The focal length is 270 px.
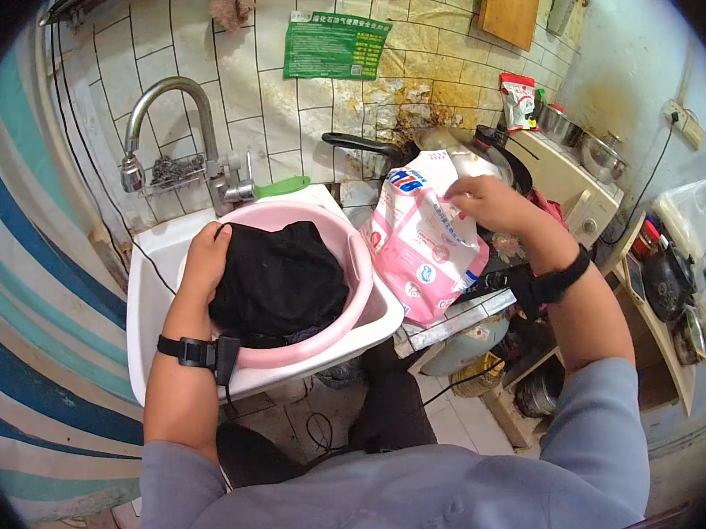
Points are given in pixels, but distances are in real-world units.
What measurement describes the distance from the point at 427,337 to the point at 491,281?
18.6cm

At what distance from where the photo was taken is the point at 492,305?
21.46 inches

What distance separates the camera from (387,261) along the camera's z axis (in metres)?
0.450

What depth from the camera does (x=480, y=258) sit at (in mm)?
373

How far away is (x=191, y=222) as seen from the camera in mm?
518

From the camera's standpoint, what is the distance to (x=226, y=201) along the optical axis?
51.3cm

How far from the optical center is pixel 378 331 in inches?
16.62

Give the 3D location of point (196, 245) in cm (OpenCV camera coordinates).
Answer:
(-21.8, -2.8, 33.4)

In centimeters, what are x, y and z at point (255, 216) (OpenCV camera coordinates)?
(-19.6, -9.8, 51.5)

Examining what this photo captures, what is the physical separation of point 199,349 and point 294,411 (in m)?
0.911

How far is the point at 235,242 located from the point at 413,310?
313mm

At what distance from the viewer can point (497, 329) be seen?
79.3 cm

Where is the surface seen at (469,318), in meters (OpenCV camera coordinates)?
(0.246, 0.113, 0.530)

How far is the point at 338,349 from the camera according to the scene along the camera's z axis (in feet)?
1.292

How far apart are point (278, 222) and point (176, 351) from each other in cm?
31.5

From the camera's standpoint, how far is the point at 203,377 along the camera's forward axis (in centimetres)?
28.0
